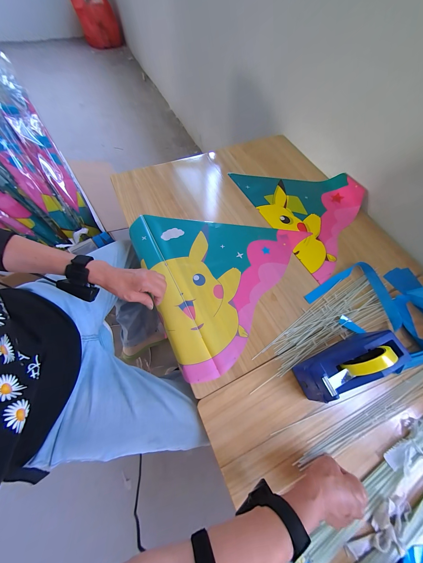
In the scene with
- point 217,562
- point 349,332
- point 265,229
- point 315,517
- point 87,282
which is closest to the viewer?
point 217,562

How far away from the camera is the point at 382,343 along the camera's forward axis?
0.366m

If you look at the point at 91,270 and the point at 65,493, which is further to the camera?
the point at 65,493

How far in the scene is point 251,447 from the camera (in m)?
0.363

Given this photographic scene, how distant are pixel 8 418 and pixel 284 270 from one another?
58.2cm

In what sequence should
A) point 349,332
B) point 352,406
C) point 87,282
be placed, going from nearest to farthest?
point 87,282
point 352,406
point 349,332

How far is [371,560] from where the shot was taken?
303 millimetres

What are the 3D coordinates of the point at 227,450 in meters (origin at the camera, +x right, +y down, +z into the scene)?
(0.031, 0.331, 0.358)

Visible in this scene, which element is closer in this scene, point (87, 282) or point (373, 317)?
point (87, 282)

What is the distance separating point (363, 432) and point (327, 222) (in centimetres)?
58.1

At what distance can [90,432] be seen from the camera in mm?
339

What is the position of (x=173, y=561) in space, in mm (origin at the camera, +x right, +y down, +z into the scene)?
(-40, 297, 194)

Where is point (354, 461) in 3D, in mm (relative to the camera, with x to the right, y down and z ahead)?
(280, 354, 360)

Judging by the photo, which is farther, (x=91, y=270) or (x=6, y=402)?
(x=91, y=270)

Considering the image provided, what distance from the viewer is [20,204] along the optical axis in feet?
2.197

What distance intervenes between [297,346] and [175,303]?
0.318 m

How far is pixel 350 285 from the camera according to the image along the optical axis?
52.8 cm

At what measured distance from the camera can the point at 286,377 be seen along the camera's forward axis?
417 millimetres

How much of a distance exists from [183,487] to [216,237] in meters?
0.876

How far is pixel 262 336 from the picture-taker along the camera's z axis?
457 millimetres

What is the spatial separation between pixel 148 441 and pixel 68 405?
0.563 feet

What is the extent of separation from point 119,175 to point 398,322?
967mm

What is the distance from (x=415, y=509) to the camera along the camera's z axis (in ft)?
1.095
